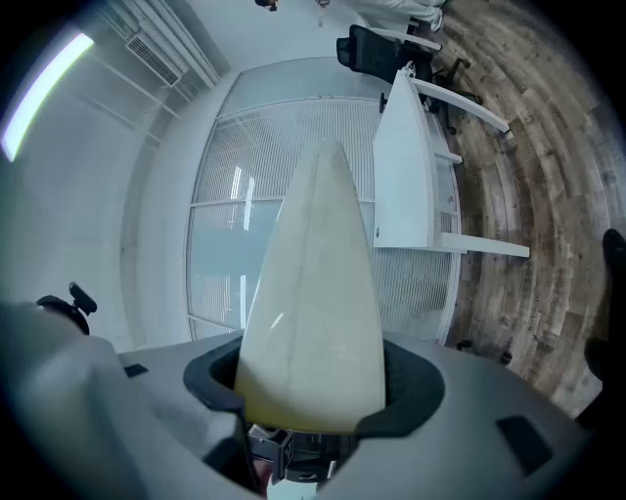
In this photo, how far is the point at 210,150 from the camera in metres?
1.11

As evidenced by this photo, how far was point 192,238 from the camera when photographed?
1.11m

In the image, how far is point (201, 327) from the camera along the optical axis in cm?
108.9

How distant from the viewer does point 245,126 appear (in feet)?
3.49

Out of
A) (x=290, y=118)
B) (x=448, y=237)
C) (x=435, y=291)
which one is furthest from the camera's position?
(x=290, y=118)

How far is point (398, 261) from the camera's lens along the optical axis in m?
0.90

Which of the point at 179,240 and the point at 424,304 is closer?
the point at 424,304

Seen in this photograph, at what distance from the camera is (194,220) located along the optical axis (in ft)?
3.64

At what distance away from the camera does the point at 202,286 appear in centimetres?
108.9

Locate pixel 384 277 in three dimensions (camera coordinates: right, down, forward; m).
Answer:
(0.479, 0.164, 0.915)

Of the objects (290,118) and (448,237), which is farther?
(290,118)

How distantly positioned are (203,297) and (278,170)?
122.6 centimetres

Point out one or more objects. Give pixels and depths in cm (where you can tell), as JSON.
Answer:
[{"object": "table", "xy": [406, 167], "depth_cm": 45.4}, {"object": "board", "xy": [313, 294]}]

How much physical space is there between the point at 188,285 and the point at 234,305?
53.6cm

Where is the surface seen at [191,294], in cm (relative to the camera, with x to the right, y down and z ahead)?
(-111.2, 37.9, 110.6)

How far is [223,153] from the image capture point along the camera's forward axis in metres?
1.09

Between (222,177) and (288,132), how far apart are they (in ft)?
2.22

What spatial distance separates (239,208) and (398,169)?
1073 mm
